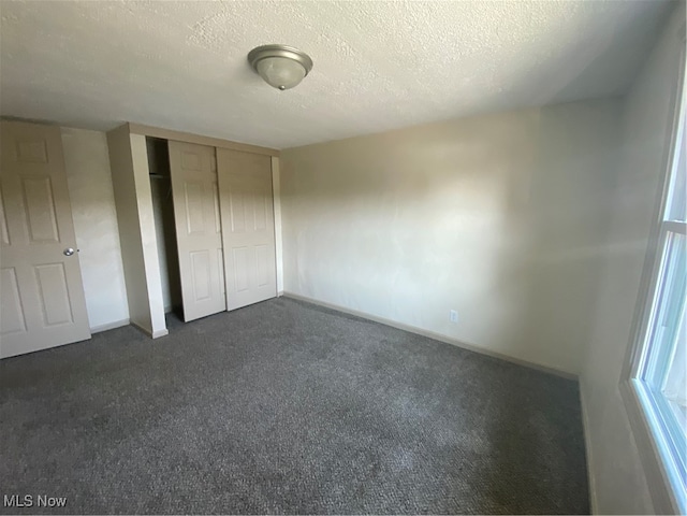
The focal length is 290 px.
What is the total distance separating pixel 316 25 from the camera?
47.6 inches

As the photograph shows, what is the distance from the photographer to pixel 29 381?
2.28 meters

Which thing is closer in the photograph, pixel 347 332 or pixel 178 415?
pixel 178 415

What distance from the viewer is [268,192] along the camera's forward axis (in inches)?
159

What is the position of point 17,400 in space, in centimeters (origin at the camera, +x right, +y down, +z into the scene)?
(-230, 100, 205)

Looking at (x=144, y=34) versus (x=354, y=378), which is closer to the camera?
(x=144, y=34)

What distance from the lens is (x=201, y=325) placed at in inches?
132

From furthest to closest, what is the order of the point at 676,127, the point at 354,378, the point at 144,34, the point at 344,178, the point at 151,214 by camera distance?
the point at 344,178 → the point at 151,214 → the point at 354,378 → the point at 144,34 → the point at 676,127

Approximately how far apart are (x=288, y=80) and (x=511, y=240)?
6.90 ft

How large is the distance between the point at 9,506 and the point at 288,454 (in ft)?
4.16

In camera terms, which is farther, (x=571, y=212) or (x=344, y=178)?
(x=344, y=178)

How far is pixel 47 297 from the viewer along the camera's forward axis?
272cm

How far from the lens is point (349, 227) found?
3516 millimetres

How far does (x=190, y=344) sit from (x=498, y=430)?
8.92 ft

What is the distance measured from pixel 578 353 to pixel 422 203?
1.78 meters

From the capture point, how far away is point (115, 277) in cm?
321

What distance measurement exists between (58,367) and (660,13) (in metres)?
4.34

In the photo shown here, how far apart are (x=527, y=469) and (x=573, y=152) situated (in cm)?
212

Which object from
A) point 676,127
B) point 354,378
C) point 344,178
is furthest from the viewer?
point 344,178

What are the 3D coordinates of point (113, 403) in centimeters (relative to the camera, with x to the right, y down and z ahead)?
(-160, 101, 202)

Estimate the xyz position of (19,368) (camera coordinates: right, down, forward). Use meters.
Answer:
(-2.74, 0.93, 2.46)

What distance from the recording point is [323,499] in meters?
1.39

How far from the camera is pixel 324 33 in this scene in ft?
4.17
